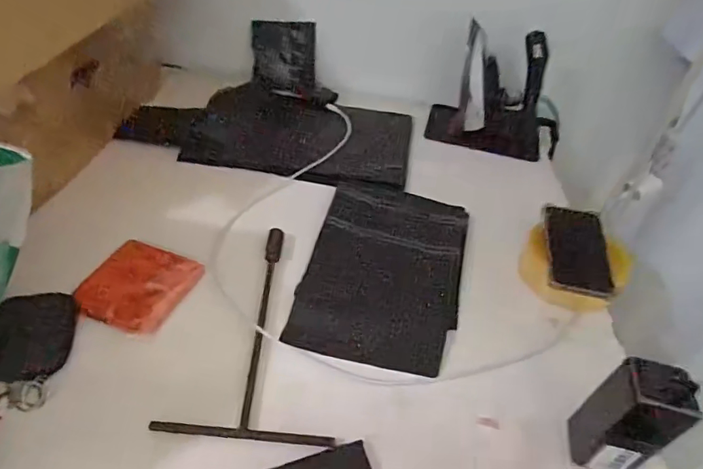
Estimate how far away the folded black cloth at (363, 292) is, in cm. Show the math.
Opposite edges: (406, 192), (359, 363)
True span across the line of sight ≈ 24.4 cm
Apparent span = √((406 - 359)² + (363 - 192)²) = 177 px
Focal length ≈ 480 px
Distance = focal length · true span / apparent span = 480 · 24.4 / 177 = 66.2 cm
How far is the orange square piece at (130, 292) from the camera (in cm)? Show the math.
Opposite edges: (72, 295), (204, 267)
True span across the line of sight ≈ 16.8 cm
Apparent span = √((204 - 72)² + (295 - 267)²) = 135 px
Distance = focal length · true span / apparent span = 480 · 16.8 / 135 = 59.7 cm
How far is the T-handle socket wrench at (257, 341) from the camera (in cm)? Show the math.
Opposite edges: (274, 228), (275, 443)
True span across the line of sight ≈ 25.6 cm
Apparent span = √((275 - 274)² + (443 - 228)²) = 215 px
Distance = focal length · true span / apparent span = 480 · 25.6 / 215 = 57.2 cm
